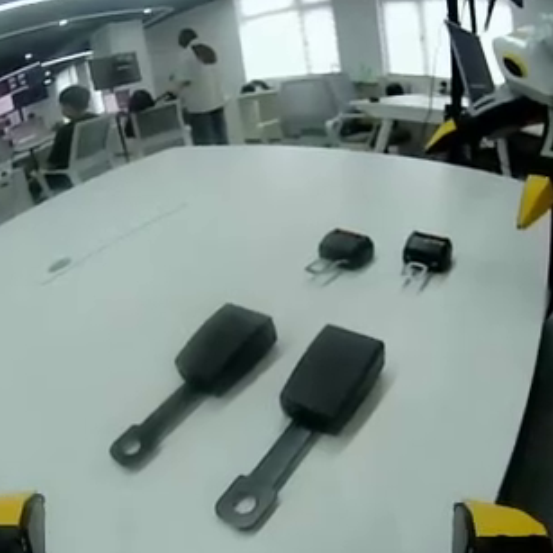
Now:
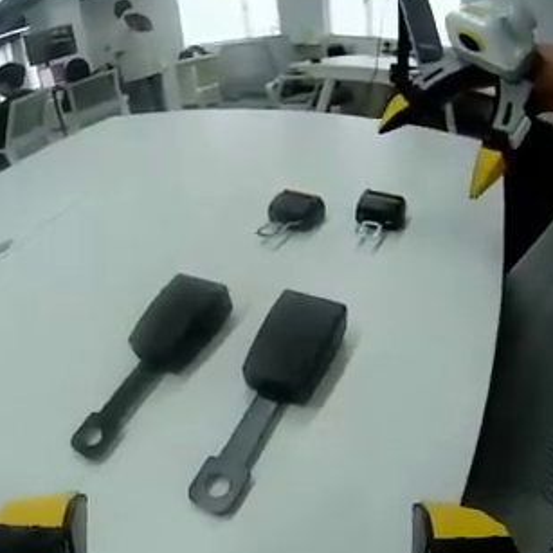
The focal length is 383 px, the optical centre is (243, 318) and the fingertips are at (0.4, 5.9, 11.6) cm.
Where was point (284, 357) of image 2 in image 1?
[321, 387]
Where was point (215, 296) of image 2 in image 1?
[260, 326]
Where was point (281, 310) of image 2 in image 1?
[322, 344]
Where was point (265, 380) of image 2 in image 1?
[301, 409]
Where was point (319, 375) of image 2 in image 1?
[354, 408]
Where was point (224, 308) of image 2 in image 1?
[268, 339]
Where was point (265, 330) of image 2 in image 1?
[305, 361]
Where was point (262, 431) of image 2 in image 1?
[293, 456]
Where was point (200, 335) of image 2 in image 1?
[244, 363]
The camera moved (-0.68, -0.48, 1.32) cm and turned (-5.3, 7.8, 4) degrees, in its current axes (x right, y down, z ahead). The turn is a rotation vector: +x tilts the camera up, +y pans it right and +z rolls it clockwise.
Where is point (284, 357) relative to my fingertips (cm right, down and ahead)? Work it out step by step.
Match in image 1: (321, 387)
Lens distortion: too large to triangulate
Depth: about 24.6 cm
Right of the camera = (x - centre x) * depth / focal length = (284 - 243) * 24.6 / 383 = 2.6 cm
Down from the camera = (y - centre y) * depth / focal length = (357 - 318) * 24.6 / 383 = 2.5 cm
From the fingertips = (right, down, depth) - fingertips = (2.6, 2.5, 24.6) - (0.4, 5.9, 11.6) = (2.2, -3.4, 13.0) cm
Is that point where the fingertips would close? no
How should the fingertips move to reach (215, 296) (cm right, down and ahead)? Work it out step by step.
Match in image 1: (260, 326)
Lens distortion: small
Without the rotation = (260, 326) rotated by (5.3, -7.8, -4) degrees = (207, 291)
Parallax in x = 207 - 215 = -8 px, too small to triangulate
Depth: about 29.2 cm
Right of the camera = (x - centre x) * depth / focal length = (215 - 243) * 29.2 / 383 = -2.1 cm
Down from the camera = (y - centre y) * depth / focal length = (296 - 318) * 29.2 / 383 = -1.7 cm
From the fingertips = (right, down, depth) - fingertips = (-2.1, -1.7, 29.2) - (0.4, 5.9, 11.6) = (-2.5, -7.6, 17.6) cm
Is that point where the fingertips would close? no
